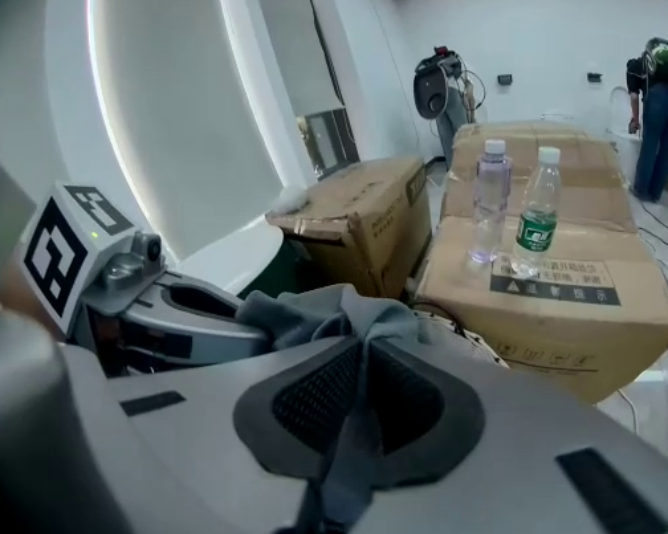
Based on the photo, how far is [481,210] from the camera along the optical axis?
11.04 inches

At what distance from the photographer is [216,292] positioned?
17.5 centimetres

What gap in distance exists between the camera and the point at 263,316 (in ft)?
0.49

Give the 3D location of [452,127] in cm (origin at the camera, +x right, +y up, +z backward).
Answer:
(95.5, 114.9, -123.0)

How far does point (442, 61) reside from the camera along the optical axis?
869mm

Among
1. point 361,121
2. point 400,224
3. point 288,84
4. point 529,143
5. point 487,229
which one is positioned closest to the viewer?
point 487,229

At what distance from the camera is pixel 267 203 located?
118.7cm

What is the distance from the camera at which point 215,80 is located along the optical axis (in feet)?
2.45

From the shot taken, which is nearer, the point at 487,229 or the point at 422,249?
the point at 487,229

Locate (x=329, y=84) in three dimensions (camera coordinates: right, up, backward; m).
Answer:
(-0.097, 1.476, -1.256)

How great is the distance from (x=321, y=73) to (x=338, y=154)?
70.9 cm

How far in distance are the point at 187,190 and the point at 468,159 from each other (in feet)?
3.92

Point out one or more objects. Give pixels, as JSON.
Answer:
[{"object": "cloth", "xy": [339, 312]}]

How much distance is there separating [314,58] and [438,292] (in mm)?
1868

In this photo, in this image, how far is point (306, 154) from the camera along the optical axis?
1048 millimetres

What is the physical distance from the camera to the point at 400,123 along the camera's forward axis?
163.2 centimetres

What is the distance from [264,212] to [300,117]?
0.76m

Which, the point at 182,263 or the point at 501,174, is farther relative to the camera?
the point at 182,263
